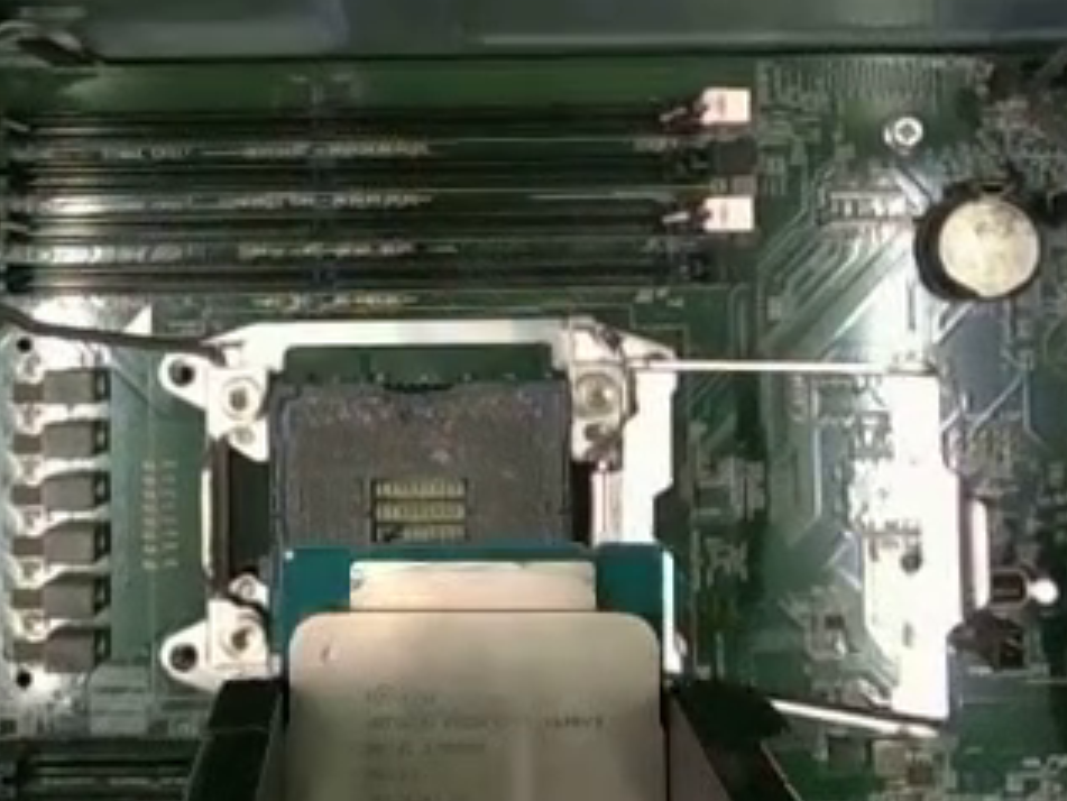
Question: Which side of the coin battery seen at <981, 233> do I nudge, right or left, so it ends up closer to the middle of the image?
Answer: right

Question: Suppose someone mistakenly exchanged the positions of the coin battery seen at <981, 233> and the locking lever. Would the coin battery seen at <981, 233> end up on the left or right of the locking lever from this camera's view?
Answer: left

Question: If the image were mistakenly rotated 180 degrees, which side of centre would the locking lever land on, right or left?
Answer: right

